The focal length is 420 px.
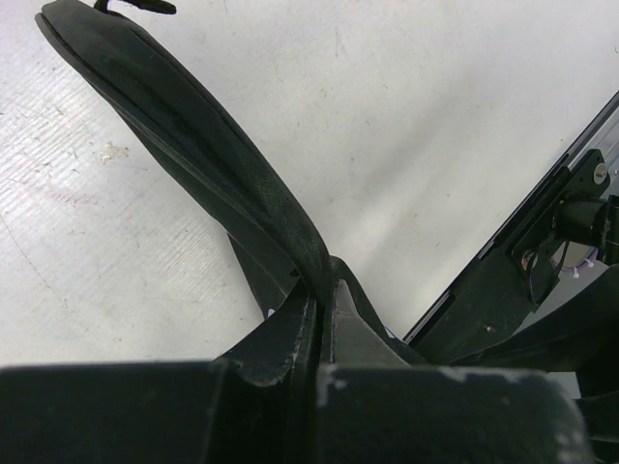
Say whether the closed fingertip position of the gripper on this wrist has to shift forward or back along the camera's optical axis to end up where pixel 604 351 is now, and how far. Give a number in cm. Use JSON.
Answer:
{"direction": "forward", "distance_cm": 5.3}

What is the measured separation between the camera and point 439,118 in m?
0.433

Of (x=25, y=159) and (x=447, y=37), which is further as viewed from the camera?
(x=447, y=37)

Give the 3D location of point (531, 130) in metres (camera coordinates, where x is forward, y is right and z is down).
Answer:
(0.491, 0.271, -0.123)

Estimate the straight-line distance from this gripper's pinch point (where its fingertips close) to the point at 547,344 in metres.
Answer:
0.144

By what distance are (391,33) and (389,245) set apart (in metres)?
0.209

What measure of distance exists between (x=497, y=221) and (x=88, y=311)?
1.465ft

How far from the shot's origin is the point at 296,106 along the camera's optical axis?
370 millimetres

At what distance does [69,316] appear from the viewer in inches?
13.32

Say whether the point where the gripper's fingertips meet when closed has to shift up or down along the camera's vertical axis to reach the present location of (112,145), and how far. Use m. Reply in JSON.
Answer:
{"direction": "up", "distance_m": 0.083}

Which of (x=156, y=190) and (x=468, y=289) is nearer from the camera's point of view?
(x=156, y=190)

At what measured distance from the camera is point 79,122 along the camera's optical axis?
1.021ft

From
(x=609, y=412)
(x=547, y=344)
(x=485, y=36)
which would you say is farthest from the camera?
(x=485, y=36)

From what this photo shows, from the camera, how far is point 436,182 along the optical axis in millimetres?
451

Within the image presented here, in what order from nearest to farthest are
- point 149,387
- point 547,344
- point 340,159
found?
point 149,387 → point 547,344 → point 340,159

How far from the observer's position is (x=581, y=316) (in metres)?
0.199

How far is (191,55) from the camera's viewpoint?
12.94 inches

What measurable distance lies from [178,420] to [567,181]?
62.0 cm

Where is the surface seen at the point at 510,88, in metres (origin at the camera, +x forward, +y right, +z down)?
(0.462, 0.230, -0.164)

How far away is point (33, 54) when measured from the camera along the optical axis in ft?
0.958

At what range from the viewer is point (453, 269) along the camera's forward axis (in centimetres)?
49.3

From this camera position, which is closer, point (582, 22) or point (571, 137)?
point (582, 22)

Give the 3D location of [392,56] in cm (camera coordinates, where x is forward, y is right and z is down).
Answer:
(39.5, 8.0, -16.7)

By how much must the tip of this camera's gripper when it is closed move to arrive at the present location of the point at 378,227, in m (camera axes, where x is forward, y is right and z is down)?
(0.285, 0.067, -0.023)

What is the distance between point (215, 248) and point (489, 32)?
14.25 inches

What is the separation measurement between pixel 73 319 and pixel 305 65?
0.282 meters

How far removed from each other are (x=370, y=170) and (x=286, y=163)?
89 millimetres
